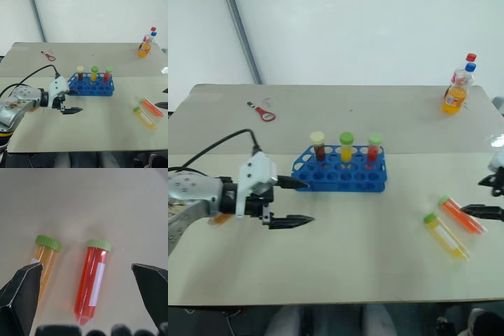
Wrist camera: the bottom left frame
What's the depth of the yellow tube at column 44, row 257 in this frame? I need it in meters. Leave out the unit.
0.178
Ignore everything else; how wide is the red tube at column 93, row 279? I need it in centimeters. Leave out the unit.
2.8
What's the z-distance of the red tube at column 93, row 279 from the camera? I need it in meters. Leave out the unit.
0.186
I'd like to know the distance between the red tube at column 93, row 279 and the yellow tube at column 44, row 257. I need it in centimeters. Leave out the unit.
7.1
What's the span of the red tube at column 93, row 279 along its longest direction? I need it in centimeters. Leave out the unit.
12.1
